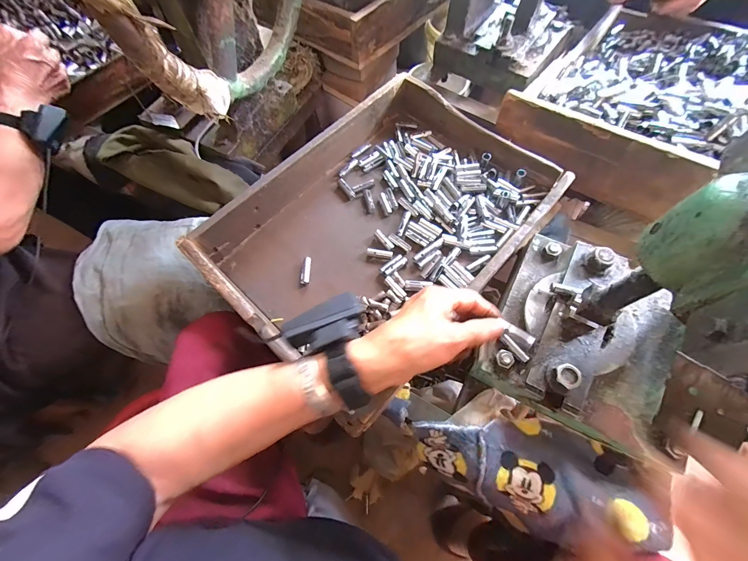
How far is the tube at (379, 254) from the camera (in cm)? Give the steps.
Edge pixels: (366, 252), (392, 256)
Real size ≈ 3.8 cm
Size in the image = √((392 − 366)² + (256 − 252)²) = 26 px
Focal length ≈ 310 px
Distance from the camera = focal length × real size / size in the image = 310 × 3.8 / 26 = 45.3 cm
